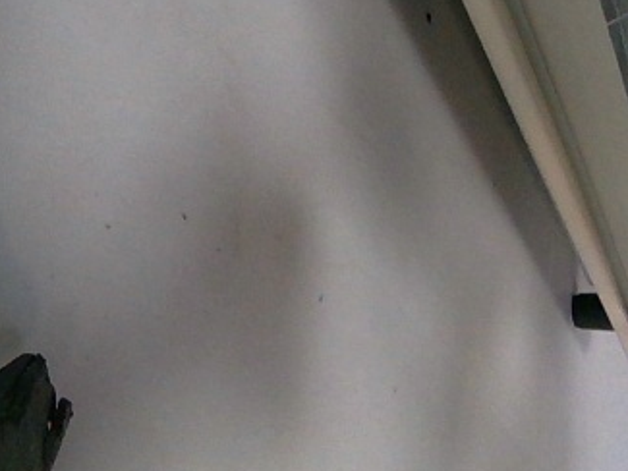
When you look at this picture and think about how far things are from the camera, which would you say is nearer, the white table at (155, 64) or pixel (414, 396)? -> The white table at (155, 64)
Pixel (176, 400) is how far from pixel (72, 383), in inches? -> 1.0 in
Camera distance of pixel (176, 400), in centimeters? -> 13.1 cm
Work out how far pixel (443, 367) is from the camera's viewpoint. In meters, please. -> 0.238 m
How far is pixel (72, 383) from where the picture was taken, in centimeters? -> 11.1 cm
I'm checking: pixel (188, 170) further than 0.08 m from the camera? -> Yes
